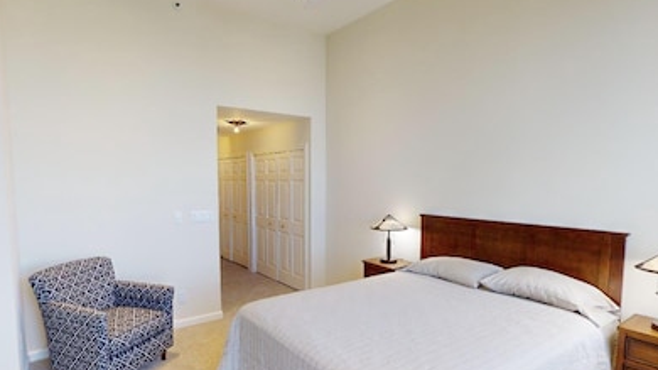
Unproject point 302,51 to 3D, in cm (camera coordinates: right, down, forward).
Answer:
(-35, -159, 482)

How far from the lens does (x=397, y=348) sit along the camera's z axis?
73.7 inches

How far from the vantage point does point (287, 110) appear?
4697mm

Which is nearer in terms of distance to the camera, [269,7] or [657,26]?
[657,26]

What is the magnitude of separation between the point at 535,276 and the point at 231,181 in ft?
17.2

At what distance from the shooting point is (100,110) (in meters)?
3.38

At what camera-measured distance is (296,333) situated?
204cm

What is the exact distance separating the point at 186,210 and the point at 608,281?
356 cm

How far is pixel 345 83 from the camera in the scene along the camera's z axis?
187 inches

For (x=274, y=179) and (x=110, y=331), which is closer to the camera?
(x=110, y=331)

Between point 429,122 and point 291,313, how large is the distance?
2.36 metres

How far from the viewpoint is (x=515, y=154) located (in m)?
3.18

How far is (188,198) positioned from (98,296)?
4.12ft

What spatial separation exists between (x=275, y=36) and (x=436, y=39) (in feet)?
5.98

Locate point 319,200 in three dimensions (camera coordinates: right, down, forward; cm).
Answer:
(-15, 22, 505)

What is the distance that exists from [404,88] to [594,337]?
2692mm

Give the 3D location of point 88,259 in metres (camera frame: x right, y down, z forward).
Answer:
(-2.09, 0.65, 3.18)

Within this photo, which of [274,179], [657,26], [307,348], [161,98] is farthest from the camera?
[274,179]

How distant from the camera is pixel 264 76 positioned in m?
4.44

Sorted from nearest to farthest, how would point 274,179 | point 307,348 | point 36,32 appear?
point 307,348
point 36,32
point 274,179

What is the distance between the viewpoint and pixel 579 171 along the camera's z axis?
9.32 feet

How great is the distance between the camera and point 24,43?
3.04 metres

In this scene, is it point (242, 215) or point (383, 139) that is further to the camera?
point (242, 215)
